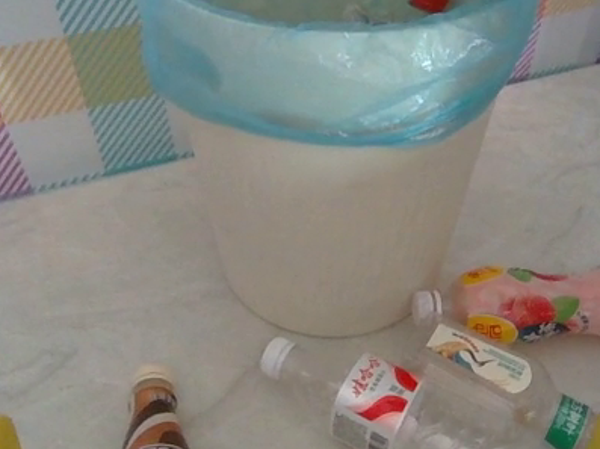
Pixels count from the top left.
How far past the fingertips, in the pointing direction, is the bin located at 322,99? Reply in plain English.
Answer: It's 25.6 cm.
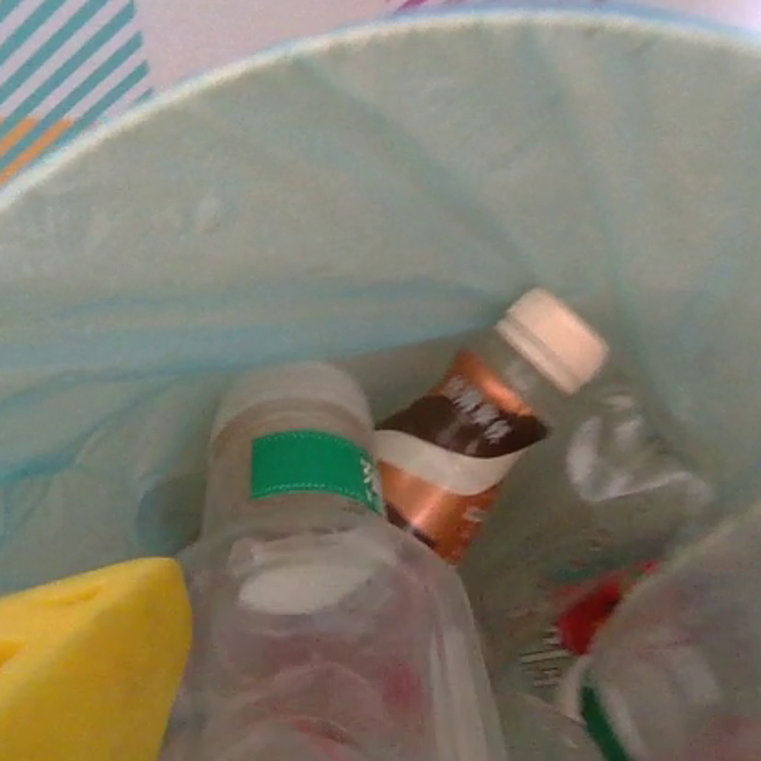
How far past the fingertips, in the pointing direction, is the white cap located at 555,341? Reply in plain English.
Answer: It's 10.8 cm.
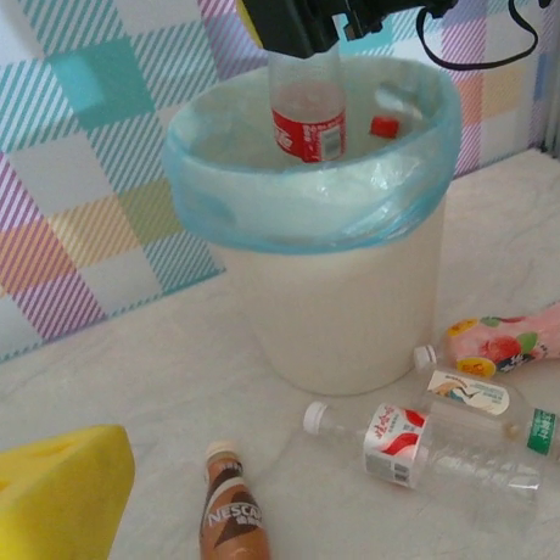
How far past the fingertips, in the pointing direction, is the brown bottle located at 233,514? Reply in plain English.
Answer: It's 20.1 cm.
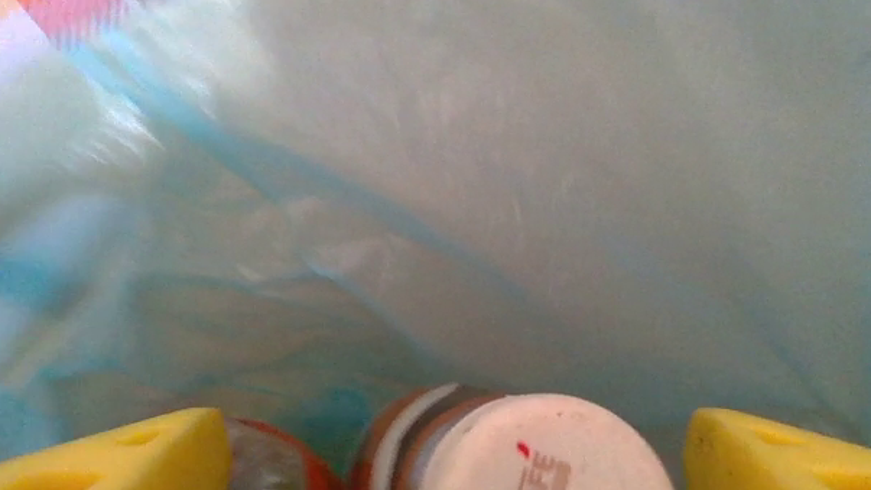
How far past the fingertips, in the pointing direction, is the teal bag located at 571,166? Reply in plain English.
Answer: It's 5.9 cm.
